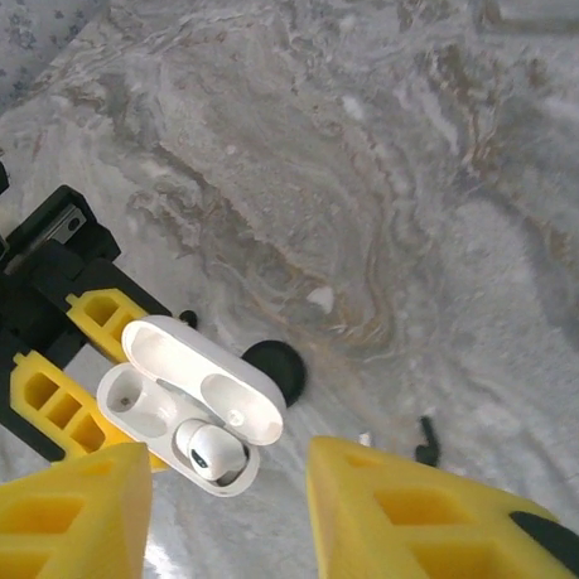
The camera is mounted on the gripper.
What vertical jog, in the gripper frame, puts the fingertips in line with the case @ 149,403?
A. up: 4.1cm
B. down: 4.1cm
B
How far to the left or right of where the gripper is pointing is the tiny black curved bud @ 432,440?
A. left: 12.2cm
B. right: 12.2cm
B
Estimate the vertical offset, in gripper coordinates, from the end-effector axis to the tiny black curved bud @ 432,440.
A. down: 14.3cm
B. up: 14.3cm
A
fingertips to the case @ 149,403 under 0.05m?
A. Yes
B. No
B
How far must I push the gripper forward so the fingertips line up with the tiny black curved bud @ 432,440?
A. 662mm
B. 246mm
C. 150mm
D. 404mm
C
